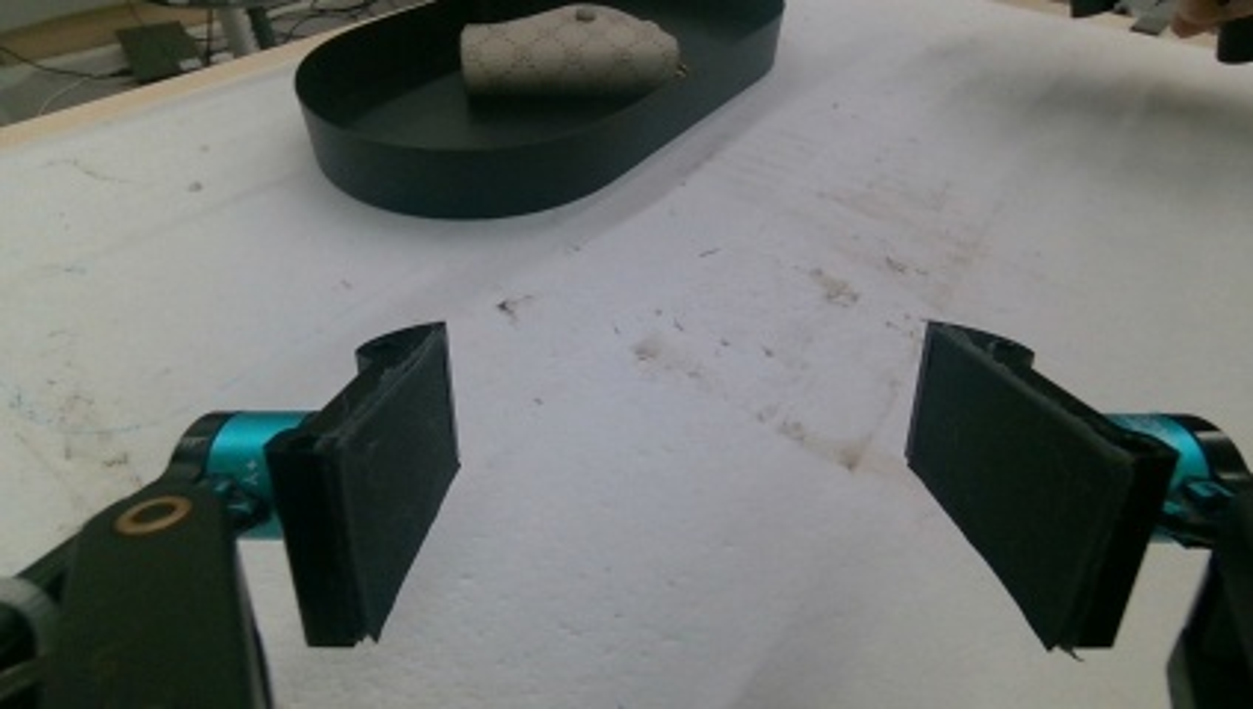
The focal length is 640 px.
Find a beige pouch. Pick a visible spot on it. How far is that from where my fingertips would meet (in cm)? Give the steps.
Where the fingertips would meet: pixel (681, 397), depth ~ 11.4 cm
Beige pouch: pixel (577, 51), depth ~ 31.8 cm
Forward = object depth - fingertip depth = 31.8 - 11.4 = 20.4 cm
Right of the fingertips ~ -3.4 cm
Down from the fingertips ~ -15.8 cm
Straight-line distance = sqrt(forward**2 + right**2 + down**2) = sqrt(20.4**2 + (-3.4)**2 + (-15.8)**2) = 26.0 cm
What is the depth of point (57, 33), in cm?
183.7
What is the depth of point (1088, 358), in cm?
21.6
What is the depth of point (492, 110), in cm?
33.0
